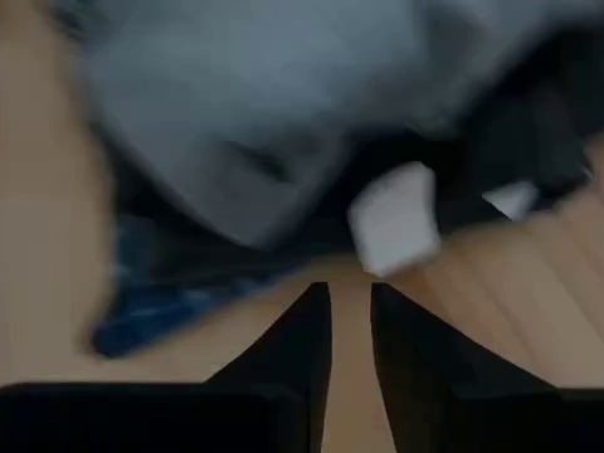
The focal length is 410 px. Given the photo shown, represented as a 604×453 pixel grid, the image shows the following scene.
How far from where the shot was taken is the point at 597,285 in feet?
0.702

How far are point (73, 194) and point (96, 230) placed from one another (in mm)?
30

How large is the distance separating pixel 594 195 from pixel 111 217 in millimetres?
283

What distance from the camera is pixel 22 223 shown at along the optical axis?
0.245 m

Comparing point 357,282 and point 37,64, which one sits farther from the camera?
point 37,64

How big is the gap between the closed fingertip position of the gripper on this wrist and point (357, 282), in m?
0.114

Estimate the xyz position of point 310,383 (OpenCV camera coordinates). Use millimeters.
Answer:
(1, 26, 67)

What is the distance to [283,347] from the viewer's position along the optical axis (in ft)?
0.224

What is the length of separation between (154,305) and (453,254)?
164 millimetres

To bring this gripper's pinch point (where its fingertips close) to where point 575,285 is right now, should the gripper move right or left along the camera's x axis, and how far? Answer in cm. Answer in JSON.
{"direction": "right", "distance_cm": 13.4}

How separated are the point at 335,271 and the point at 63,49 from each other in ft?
0.827

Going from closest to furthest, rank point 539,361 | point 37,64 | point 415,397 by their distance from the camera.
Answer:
point 415,397 → point 539,361 → point 37,64

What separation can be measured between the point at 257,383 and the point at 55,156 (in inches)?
10.28

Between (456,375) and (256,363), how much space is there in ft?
0.100

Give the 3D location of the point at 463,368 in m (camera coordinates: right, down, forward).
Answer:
(0.025, 0.022, 0.062)

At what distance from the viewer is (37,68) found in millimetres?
290

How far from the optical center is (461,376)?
5.9cm

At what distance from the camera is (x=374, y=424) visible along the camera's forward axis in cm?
19.5

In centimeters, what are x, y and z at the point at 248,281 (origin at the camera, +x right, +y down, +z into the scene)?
(-2.8, 2.9, 21.9)

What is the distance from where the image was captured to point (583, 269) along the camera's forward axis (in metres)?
0.217

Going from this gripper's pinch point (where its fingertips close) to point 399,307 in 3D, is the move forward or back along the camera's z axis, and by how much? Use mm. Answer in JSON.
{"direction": "back", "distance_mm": 21}

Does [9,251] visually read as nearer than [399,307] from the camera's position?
No

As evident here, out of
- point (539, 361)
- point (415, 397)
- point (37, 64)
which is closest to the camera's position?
point (415, 397)

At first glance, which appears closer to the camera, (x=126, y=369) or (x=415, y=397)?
(x=415, y=397)

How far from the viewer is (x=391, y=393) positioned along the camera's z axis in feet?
0.297

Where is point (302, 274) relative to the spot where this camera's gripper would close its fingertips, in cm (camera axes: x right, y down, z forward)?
(-1.3, 0.8, 11.7)

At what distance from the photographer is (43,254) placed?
236 millimetres
